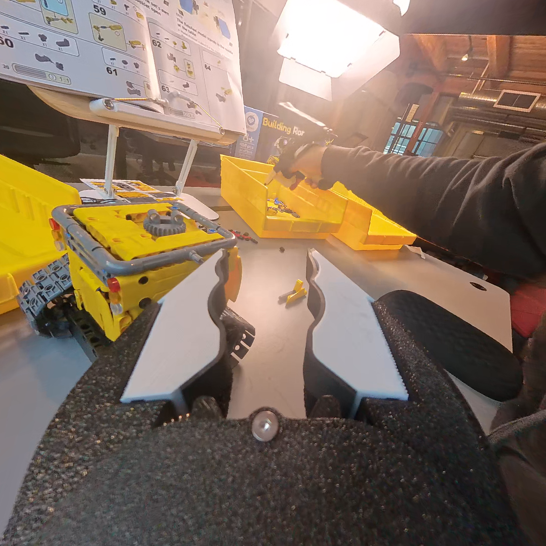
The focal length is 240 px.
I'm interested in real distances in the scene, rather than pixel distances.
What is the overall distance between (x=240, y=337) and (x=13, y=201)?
27.7 centimetres

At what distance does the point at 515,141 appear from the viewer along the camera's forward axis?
5032mm

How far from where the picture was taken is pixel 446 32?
3073mm

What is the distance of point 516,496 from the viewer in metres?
0.170

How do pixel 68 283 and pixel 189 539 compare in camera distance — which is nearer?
pixel 189 539

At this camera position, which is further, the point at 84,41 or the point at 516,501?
the point at 84,41

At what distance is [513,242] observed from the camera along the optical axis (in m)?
0.327

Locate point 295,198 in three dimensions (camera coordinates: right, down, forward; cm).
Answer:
(6.7, -21.2, 68.2)

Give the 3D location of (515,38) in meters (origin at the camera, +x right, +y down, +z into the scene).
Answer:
(3.955, -3.810, 3.918)

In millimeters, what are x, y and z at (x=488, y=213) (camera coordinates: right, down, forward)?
(300, -82, 331)

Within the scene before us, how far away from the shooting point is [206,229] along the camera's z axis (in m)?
0.218

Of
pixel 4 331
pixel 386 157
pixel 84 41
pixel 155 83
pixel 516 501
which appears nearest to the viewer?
pixel 516 501

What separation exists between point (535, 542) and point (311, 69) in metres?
0.964

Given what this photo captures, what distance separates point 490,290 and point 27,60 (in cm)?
89.4

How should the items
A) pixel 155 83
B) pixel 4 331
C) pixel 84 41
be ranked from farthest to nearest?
pixel 155 83, pixel 84 41, pixel 4 331

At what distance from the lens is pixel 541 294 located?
79.0cm

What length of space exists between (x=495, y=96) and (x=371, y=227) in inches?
278.06

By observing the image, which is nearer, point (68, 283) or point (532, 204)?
point (68, 283)

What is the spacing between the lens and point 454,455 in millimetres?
51

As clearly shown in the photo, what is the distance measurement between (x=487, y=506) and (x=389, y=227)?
715 mm

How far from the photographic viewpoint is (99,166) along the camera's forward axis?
2.391 metres

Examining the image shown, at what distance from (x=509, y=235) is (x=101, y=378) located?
46.1cm

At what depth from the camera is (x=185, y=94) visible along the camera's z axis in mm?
403
